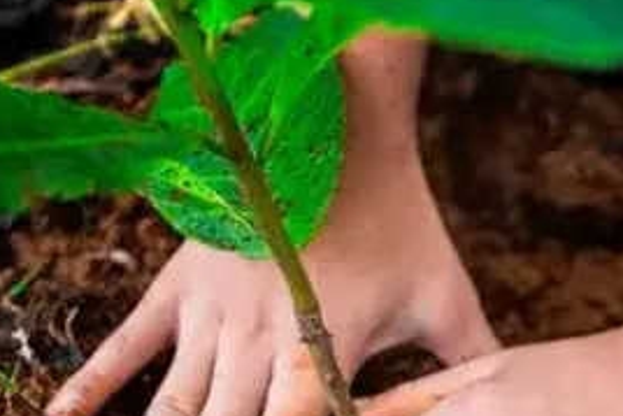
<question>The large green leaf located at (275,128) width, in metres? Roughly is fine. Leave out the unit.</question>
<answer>0.06</answer>
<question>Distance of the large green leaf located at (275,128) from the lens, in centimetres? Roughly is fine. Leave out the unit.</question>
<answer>66</answer>
